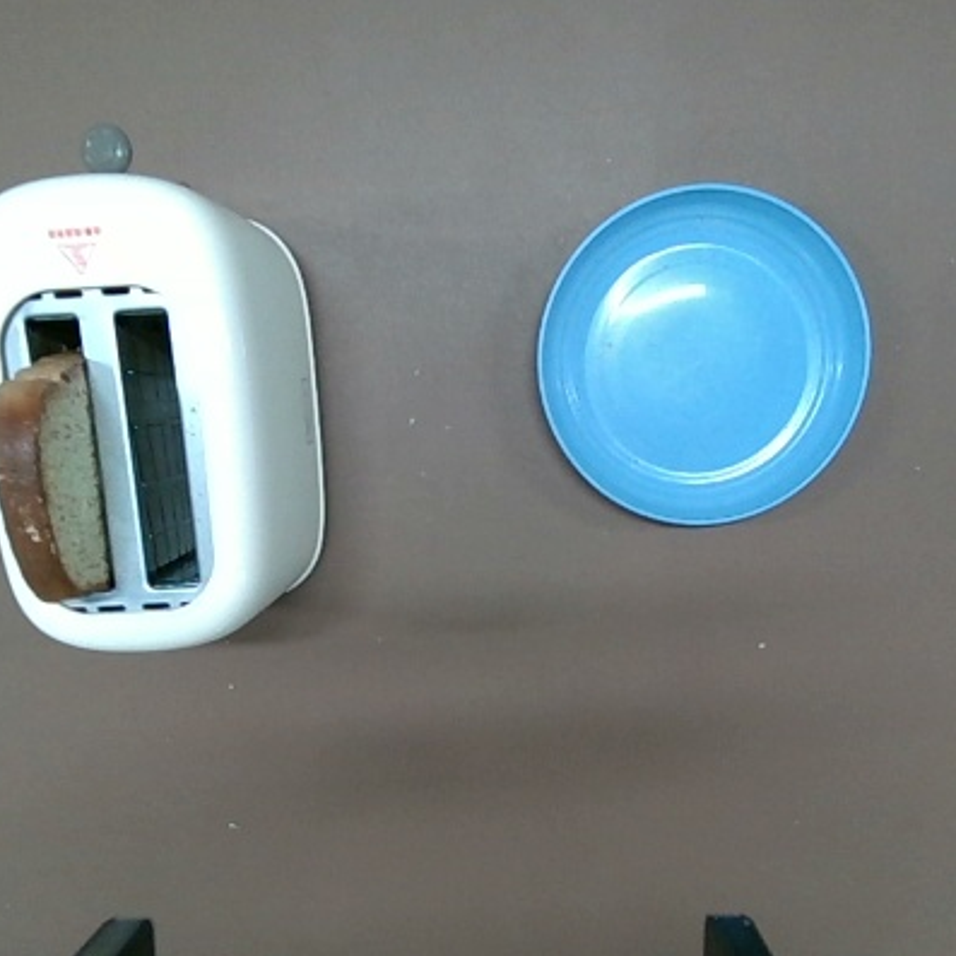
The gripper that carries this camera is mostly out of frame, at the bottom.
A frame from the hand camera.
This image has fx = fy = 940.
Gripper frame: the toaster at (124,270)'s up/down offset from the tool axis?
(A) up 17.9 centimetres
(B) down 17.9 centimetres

(A)

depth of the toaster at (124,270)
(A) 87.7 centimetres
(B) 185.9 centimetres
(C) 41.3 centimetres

(C)

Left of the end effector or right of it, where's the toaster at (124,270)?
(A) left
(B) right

(A)

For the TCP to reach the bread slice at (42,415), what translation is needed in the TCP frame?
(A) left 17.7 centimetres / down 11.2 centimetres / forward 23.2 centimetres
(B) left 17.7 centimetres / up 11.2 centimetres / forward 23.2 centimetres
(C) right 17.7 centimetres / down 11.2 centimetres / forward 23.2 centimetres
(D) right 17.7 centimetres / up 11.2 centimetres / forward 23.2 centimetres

(B)

